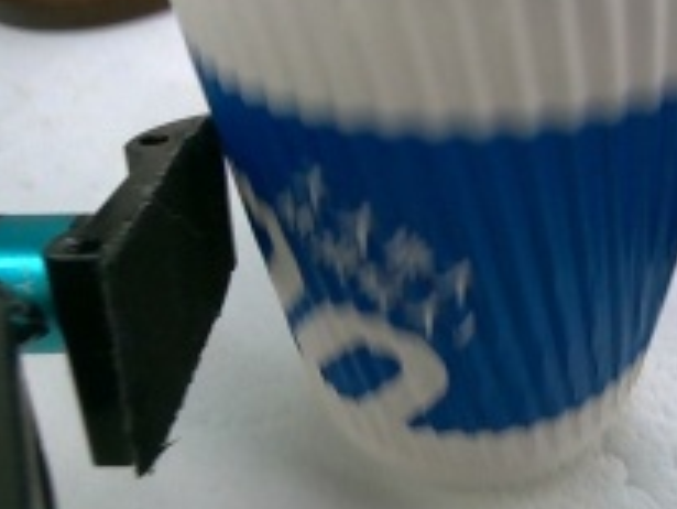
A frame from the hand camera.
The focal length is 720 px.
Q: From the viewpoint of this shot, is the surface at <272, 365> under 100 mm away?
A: no
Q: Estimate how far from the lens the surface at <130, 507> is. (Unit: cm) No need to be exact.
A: It's about 13 cm away.
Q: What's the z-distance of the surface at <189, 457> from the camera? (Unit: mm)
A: Depth: 133 mm.
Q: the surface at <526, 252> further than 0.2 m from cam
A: no
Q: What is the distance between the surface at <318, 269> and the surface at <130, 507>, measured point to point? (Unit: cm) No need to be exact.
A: Looks like 7 cm.
